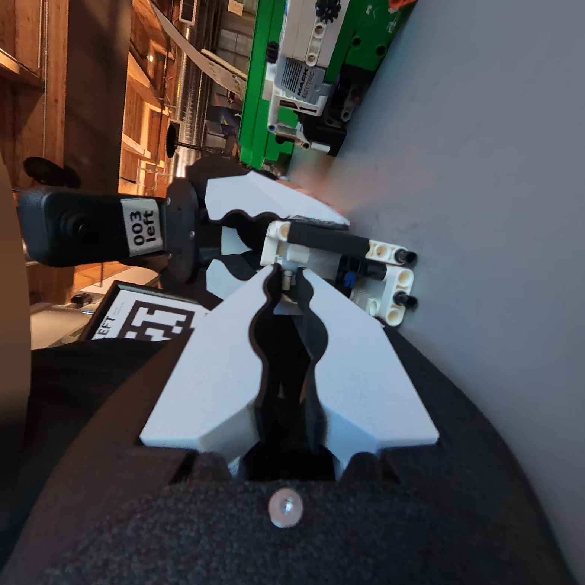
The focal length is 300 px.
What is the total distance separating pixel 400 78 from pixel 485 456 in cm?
18.2

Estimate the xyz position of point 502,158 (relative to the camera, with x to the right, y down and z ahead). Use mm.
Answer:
(61, -38, 88)

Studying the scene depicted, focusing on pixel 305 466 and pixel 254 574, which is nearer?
pixel 254 574

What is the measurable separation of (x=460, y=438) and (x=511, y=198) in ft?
0.212

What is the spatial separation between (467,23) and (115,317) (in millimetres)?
792

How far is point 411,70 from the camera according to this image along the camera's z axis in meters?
0.154

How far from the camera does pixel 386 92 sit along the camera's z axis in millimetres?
180

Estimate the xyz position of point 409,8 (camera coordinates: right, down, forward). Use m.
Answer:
(0.064, -0.154, 0.168)

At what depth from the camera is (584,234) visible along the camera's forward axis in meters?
0.063

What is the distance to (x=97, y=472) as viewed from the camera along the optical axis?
5.7cm

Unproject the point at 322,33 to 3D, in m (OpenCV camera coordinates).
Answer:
(0.018, -0.154, 0.183)

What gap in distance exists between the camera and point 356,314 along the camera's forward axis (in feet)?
0.332

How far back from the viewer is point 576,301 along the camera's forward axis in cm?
6.2

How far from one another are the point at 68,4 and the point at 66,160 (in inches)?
61.29

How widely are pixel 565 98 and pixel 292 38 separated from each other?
6.69 inches

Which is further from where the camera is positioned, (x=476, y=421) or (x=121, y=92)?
(x=121, y=92)

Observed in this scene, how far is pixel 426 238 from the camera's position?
0.117m

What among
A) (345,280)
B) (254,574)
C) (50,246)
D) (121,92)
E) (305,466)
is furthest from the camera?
(121,92)

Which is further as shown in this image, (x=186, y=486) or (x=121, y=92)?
(x=121, y=92)

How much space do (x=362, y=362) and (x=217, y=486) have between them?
0.154 feet

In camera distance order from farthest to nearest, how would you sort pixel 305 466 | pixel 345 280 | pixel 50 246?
pixel 305 466 > pixel 50 246 > pixel 345 280

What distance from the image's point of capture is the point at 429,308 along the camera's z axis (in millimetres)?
107

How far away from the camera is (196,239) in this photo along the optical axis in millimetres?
203
